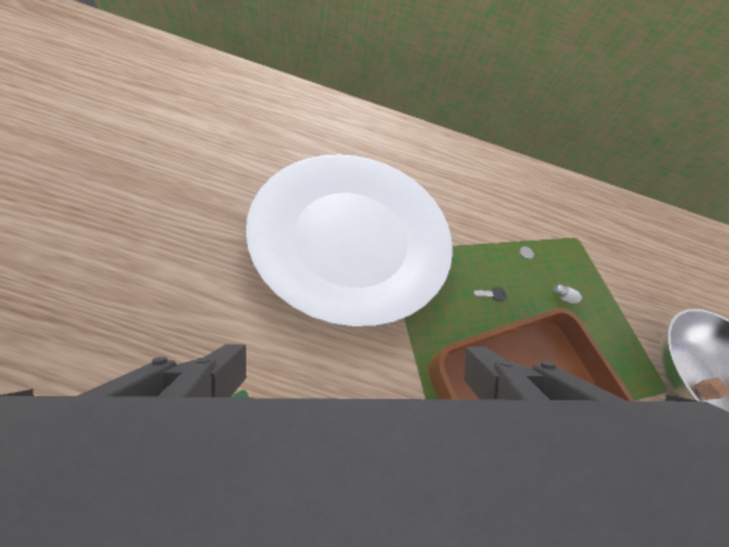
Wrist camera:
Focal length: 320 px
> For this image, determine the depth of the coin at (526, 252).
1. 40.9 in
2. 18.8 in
2
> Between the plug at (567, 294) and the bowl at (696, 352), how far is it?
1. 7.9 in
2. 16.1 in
1
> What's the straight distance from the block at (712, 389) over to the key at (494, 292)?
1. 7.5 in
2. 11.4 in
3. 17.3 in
2
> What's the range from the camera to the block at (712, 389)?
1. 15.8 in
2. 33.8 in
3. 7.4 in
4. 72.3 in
1
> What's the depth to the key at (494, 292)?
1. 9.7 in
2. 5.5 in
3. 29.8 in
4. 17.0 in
4
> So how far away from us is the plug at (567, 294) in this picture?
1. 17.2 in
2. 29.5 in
1
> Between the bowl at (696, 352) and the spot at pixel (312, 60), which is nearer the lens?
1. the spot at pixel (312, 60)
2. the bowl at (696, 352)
2
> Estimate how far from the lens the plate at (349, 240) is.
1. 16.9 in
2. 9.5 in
1
